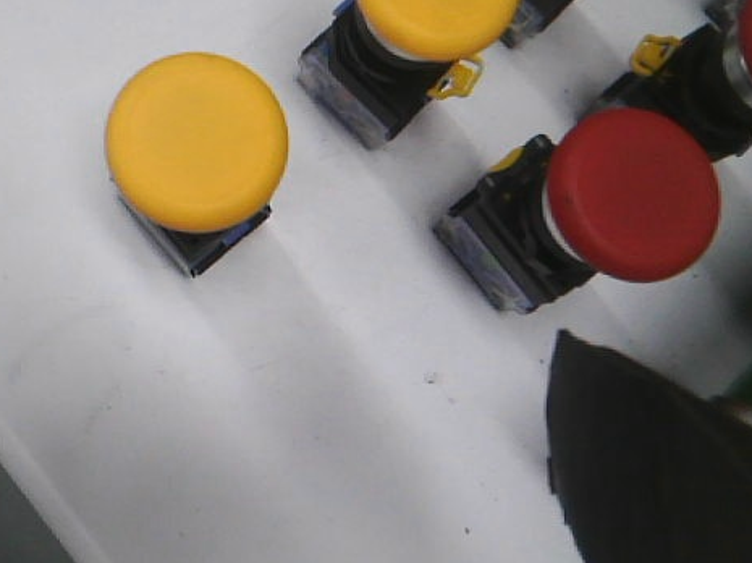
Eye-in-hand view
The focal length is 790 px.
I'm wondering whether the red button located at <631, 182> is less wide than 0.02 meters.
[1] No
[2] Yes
1
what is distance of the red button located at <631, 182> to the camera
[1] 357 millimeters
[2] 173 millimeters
2
